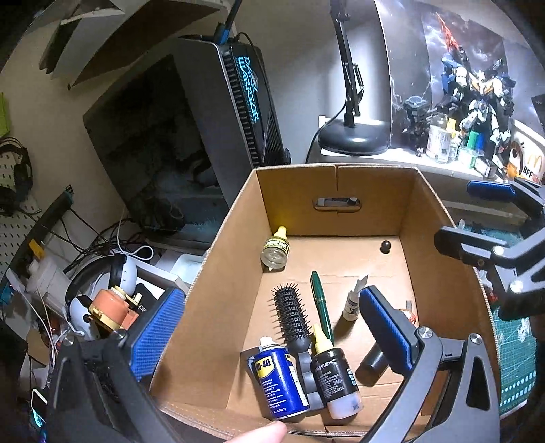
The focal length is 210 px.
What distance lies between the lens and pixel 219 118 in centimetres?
29.2

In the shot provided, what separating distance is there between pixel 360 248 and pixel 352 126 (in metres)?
0.252

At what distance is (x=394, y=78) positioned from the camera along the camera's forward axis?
0.865 ft

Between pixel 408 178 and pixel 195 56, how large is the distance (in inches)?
15.03

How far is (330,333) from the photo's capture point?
0.256 metres

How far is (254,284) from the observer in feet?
1.060

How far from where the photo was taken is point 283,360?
0.698ft

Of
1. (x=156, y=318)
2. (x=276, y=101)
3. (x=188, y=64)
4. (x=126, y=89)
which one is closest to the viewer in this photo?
(x=156, y=318)

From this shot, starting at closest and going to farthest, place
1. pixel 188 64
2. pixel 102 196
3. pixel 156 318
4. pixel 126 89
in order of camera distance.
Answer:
1. pixel 156 318
2. pixel 188 64
3. pixel 126 89
4. pixel 102 196

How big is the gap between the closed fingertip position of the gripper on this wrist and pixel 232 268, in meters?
0.133

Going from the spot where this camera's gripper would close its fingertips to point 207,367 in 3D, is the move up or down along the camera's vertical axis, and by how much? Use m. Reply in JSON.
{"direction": "down", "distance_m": 0.111}

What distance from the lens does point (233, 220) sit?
260 millimetres

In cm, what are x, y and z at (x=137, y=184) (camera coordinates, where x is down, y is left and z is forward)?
(-11.8, 35.9, 47.3)

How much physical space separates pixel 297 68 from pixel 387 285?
505mm

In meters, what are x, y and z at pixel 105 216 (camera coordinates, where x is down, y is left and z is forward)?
(-0.044, 0.587, 0.574)

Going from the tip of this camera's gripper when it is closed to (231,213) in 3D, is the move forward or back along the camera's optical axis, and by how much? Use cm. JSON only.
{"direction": "forward", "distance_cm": 12.3}

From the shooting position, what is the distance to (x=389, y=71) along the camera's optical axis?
0.257 metres

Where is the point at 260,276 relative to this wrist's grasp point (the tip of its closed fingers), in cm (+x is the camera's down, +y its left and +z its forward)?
(4.6, 2.0, 22.1)

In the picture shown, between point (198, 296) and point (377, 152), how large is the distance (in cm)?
36.9

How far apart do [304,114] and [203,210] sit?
34.9cm

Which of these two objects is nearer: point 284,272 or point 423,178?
point 423,178

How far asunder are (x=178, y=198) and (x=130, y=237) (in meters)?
0.365

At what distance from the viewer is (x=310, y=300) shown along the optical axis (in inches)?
12.28

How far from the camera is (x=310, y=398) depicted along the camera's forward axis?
186mm

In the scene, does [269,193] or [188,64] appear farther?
[269,193]

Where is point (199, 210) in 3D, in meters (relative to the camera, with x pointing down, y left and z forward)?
(-0.043, 0.168, 0.469)
